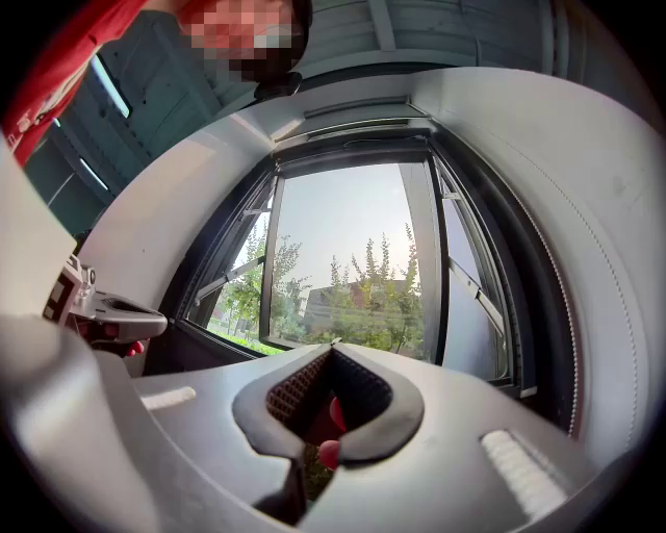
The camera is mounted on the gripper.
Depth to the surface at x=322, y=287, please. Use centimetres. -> 59.0 centimetres.
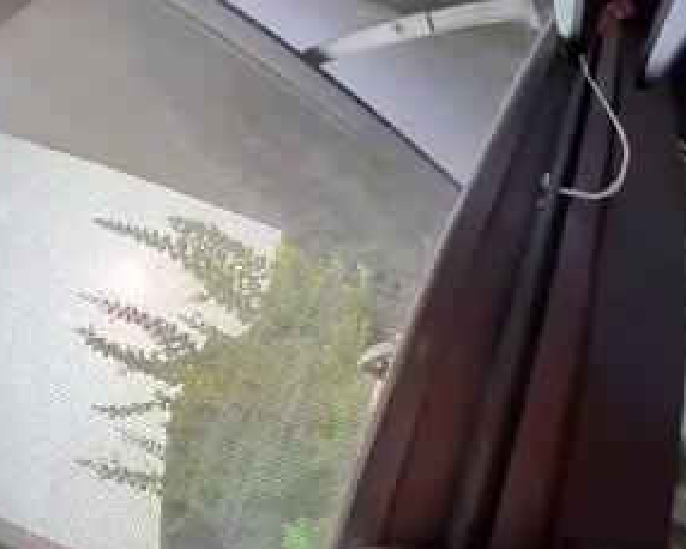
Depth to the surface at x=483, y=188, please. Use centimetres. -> 12.6 centimetres.
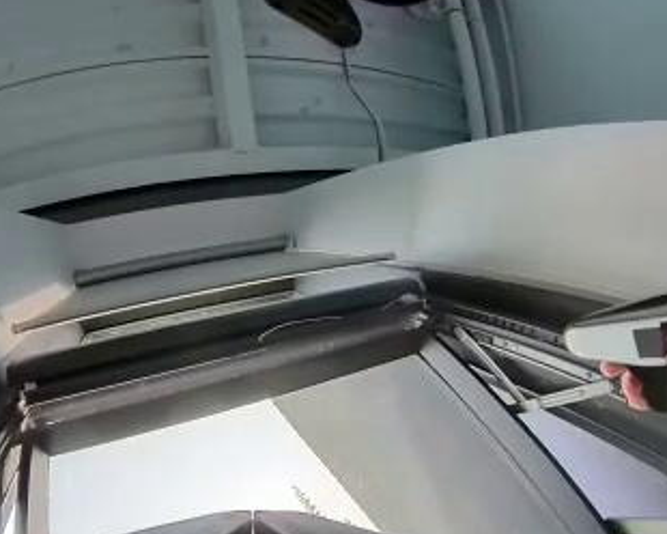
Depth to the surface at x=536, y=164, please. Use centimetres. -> 46.0 centimetres.
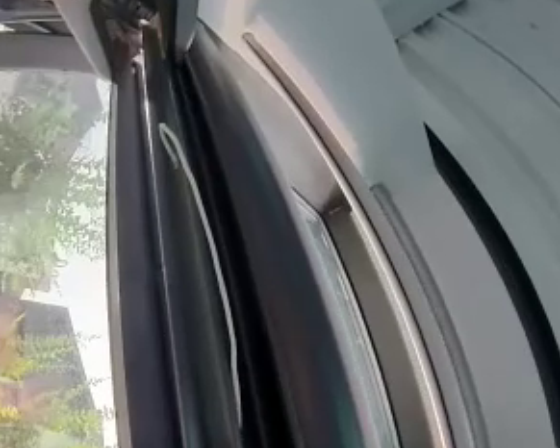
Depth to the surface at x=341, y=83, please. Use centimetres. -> 59.6 centimetres.
